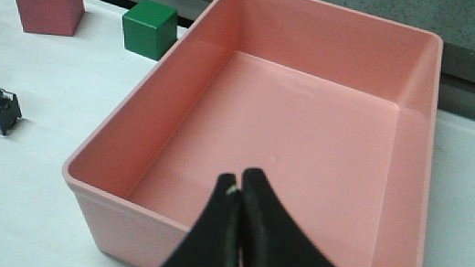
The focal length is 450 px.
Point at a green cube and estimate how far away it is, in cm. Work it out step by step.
Position in the image: (151, 22)
Edge pixels: (140, 54), (158, 3)
Size in pixels = √((158 − 140)² + (54 − 3)²) = 54 px
Real size ≈ 6.7 cm
Distance = focal length × real size / size in pixels = 450 × 6.7 / 54 = 55.8 cm
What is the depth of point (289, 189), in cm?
42.6
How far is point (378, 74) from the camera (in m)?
0.524
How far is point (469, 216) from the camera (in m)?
0.435
